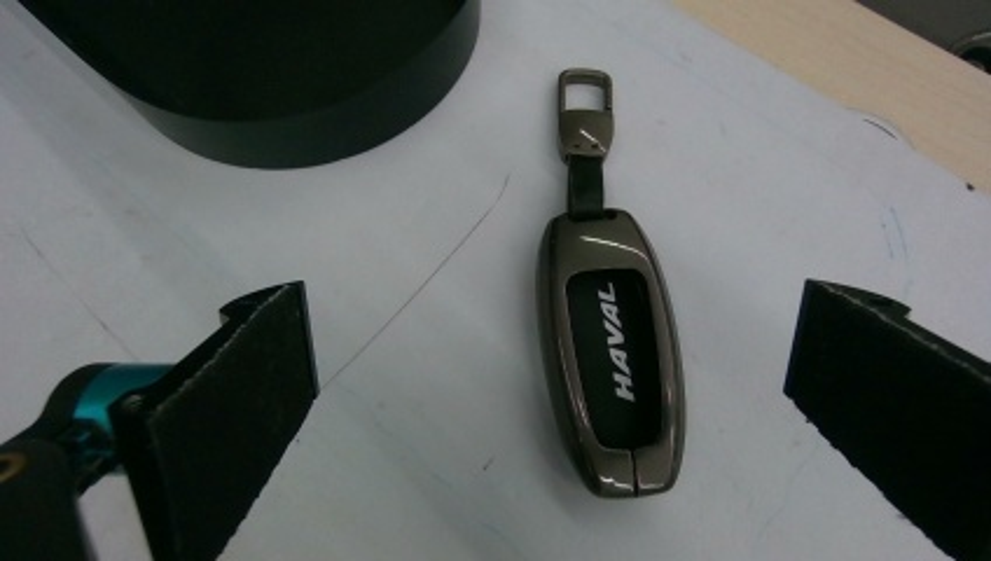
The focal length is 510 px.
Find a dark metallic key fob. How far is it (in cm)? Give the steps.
Position in the image: (606, 321)
Opposite edges: (539, 292), (659, 275)
Size in pixels = sqrt((659 - 539)^2 + (292 - 275)^2) = 121 px
Real size ≈ 3.7 cm
Depth = focal length * real size / size in pixels = 510 * 3.7 / 121 = 15.6 cm
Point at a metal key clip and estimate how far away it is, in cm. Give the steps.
Position in the image: (583, 125)
Opposite edges: (559, 114), (611, 114)
Size in pixels = 611 - 559 = 52 px
Real size ≈ 1.9 cm
Depth = focal length * real size / size in pixels = 510 * 1.9 / 52 = 18.6 cm
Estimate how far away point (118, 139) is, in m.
0.19
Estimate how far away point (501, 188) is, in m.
0.19
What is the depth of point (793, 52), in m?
0.23
